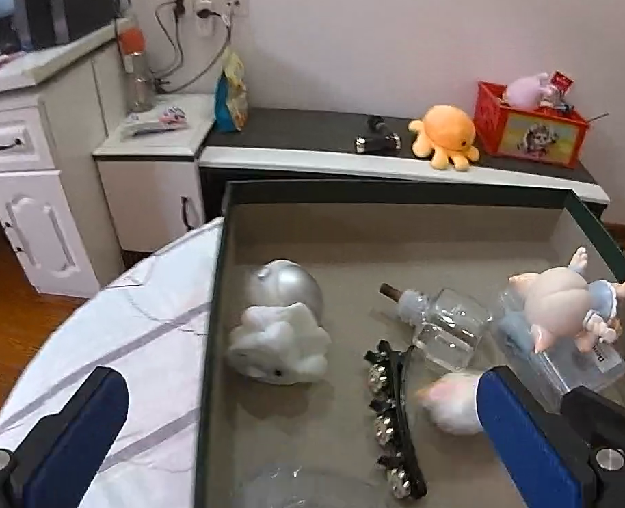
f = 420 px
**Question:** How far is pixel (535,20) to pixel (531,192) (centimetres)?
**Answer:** Around 113.8cm.

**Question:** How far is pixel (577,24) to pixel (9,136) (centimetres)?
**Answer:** Around 167.6cm.

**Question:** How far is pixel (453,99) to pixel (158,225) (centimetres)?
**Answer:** Around 100.1cm.

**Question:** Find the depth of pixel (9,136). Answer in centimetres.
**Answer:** Around 78.5cm.

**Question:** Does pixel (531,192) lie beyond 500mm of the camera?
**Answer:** No.

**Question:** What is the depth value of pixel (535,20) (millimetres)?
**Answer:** Around 1042mm.

